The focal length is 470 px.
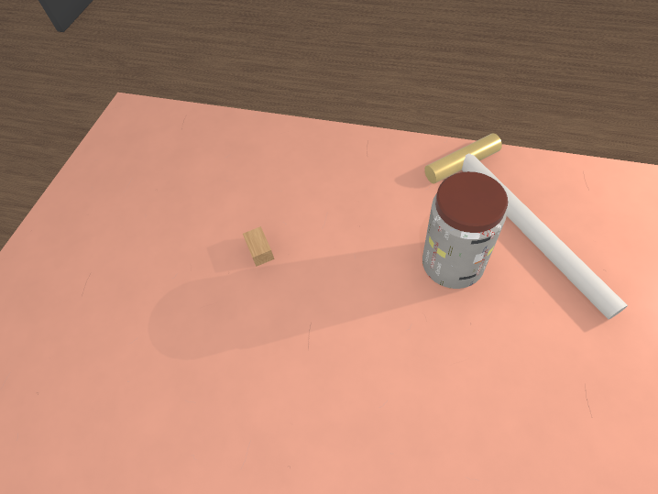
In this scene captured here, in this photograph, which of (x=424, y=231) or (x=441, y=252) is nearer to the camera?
(x=441, y=252)

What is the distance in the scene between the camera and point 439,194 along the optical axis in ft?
1.526

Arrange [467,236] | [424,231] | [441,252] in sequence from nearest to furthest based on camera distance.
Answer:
[467,236]
[441,252]
[424,231]

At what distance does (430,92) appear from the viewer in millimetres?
1720

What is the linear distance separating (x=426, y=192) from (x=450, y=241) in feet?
0.576

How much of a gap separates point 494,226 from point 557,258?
140 mm

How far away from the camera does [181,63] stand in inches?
75.85

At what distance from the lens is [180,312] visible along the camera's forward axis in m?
0.564

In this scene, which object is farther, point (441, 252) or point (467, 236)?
point (441, 252)

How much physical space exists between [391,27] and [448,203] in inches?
68.07

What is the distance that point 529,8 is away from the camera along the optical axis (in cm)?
194.7

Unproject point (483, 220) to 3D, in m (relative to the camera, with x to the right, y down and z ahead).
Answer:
(0.148, -0.025, 0.445)

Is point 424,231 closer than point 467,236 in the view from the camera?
No

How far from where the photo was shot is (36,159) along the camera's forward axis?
5.545 feet

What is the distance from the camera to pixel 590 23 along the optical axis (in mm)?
1864

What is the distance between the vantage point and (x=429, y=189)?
2.086 ft

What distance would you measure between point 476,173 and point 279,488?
369 millimetres

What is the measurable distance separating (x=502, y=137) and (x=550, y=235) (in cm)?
112.5

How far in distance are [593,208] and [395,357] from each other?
0.329m

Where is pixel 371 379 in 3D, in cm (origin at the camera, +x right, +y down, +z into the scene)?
(4.6, 14.4, 50.2)

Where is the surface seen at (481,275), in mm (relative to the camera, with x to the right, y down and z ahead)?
(179, 33, 545)

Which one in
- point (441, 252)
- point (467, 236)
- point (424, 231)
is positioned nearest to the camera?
point (467, 236)

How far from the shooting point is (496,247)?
578 millimetres
